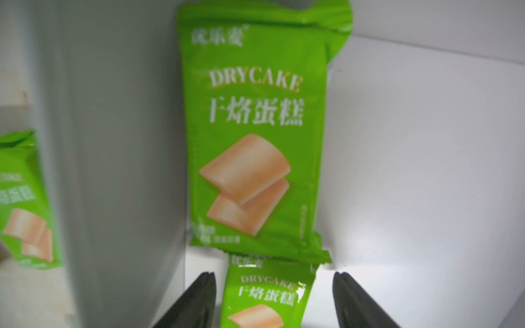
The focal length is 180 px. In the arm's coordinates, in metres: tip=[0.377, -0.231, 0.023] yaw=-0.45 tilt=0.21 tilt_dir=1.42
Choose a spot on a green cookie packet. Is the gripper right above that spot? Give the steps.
Green cookie packet: pixel (268, 295)
Where the gripper would land: (266, 274)
Offset right in the image ≈ 0.002 m
Offset up in the image ≈ -0.002 m
Image right, in the arm's axes = (cos(yaw), sin(yaw)) = (cos(-0.45), sin(-0.45)) = (0.900, -0.435)
Image up, in the arm's axes = (-sin(yaw), cos(yaw)) = (0.435, 0.900)
Move = offset right × image right + offset up × image up = 0.002 × (0.900, -0.435) + (-0.002) × (0.435, 0.900) = (0.001, -0.003) m
New position = tip + move = (0.377, -0.231) + (0.001, -0.003) = (0.378, -0.234) m
Length of the move = √(0.001² + (-0.003)²) = 0.003 m
Lined up (within 0.02 m)? 0.003 < 0.02, so yes
